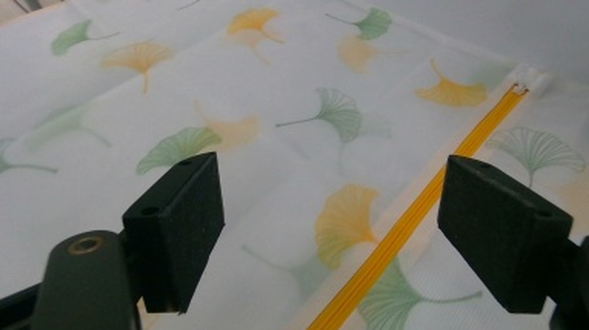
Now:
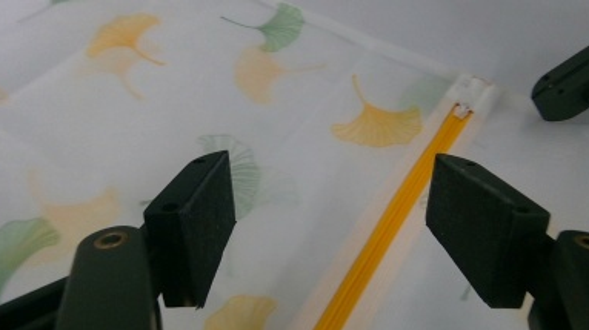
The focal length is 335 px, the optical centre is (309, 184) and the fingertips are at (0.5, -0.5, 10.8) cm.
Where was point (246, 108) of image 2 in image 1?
[349, 74]
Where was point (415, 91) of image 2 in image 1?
[481, 73]
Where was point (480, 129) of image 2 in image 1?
[535, 104]
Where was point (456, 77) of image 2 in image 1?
[515, 65]
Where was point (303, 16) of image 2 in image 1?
[390, 17]
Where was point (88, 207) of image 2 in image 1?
[238, 125]
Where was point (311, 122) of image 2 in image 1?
[399, 86]
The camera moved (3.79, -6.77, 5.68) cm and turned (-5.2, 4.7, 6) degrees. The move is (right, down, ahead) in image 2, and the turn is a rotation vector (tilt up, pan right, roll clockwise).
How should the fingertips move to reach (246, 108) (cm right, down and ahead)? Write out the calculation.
In image 1: (349, 74)
Lens distortion: small
Corrected for the turn = (349, 74) rotated by (5.2, -4.7, -6) degrees = (309, 38)
Parallax in y = 38 - 108 = -70 px
Pixels from centre = 38 - 184 = -146 px
Depth = (focal length × move down - pixels from centre × move ahead) / parallax = (335 × (-6.77) - (-146) × 5.68) / (-70) = (-2267.95 - (-829.28)) / (-70) = -1438.67 / (-70) = 20.6 cm
Right of the camera = (x - centre x) × depth / focal length = (246 - 309) × 20.6 / 335 = -3.9 cm
Down from the camera = (y - centre y) × depth / focal length = (108 - 184) × 20.6 / 335 = -4.7 cm
Offset = (right, down, depth) - fingertips = (-3.9, -4.7, 20.6) - (0.5, -0.5, 10.8) = (-4.4, -4.2, 9.8) cm
Would closing now pinch that exact spot? no
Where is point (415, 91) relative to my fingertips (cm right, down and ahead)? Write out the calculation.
In image 1: (481, 73)
Lens distortion: small
Corrected for the turn = (481, 73) rotated by (5.2, -4.7, -6) degrees = (439, 27)
Parallax in y = 27 - 91 = -64 px
Pixels from centre = 27 - 184 = -157 px
Depth = (focal length × move down - pixels from centre × move ahead) / parallax = (335 × (-6.77) - (-157) × 5.68) / (-64) = (-2267.95 - (-891.76)) / (-64) = -1376.19 / (-64) = 21.5 cm
Right of the camera = (x - centre x) × depth / focal length = (415 - 309) × 21.5 / 335 = 6.8 cm
Down from the camera = (y - centre y) × depth / focal length = (91 - 184) × 21.5 / 335 = -6.0 cm
Offset = (right, down, depth) - fingertips = (6.8, -6.0, 21.5) - (0.5, -0.5, 10.8) = (6.3, -5.5, 10.7) cm
Would closing now pinch that exact spot? no
